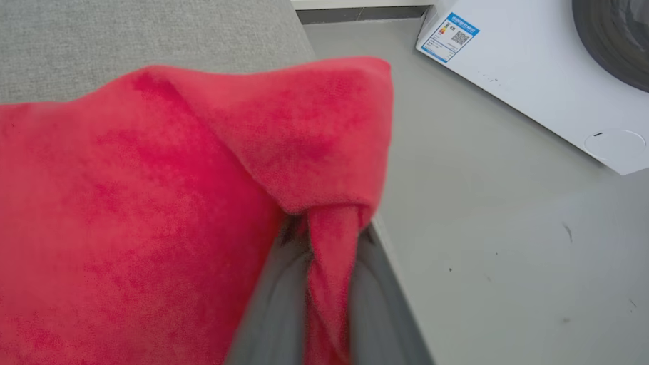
- Point (x=80, y=47) — depth (meters)? Number only.
= 0.180
- i need the depth for the washing machine at pixel (x=545, y=60)
Use meters. Number only.
= 0.668
- Determine whether point (x=210, y=40) or point (x=420, y=193) is closer to the camera.
= point (x=210, y=40)
